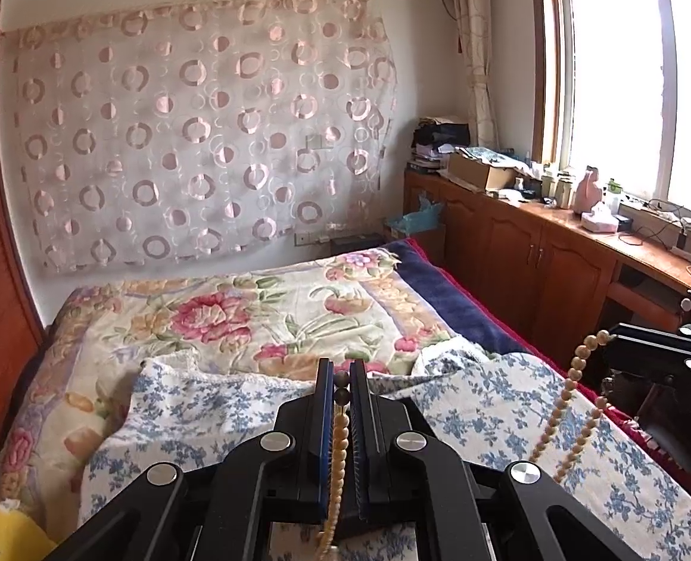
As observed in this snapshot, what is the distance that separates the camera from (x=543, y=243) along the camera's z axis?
1433 mm

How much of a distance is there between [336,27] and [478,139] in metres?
1.08

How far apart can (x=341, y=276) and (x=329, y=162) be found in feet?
3.19

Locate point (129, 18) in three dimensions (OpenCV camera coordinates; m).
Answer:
(-1.141, -1.389, 1.314)

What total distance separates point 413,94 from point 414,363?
1865 millimetres

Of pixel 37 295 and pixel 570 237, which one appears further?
pixel 37 295

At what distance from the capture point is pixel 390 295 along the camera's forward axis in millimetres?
1313

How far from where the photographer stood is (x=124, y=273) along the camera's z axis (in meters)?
1.89

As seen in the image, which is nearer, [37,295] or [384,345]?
[384,345]

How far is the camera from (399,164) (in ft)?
7.53

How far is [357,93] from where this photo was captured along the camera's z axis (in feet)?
6.48

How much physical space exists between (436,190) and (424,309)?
3.562ft

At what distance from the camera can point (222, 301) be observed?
125.5 centimetres

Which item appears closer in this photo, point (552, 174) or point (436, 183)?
point (552, 174)

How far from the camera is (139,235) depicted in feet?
6.05

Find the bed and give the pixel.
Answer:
(551, 410)

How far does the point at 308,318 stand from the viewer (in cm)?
118.2

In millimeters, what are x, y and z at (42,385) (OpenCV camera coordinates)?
(-817, 284, 707)
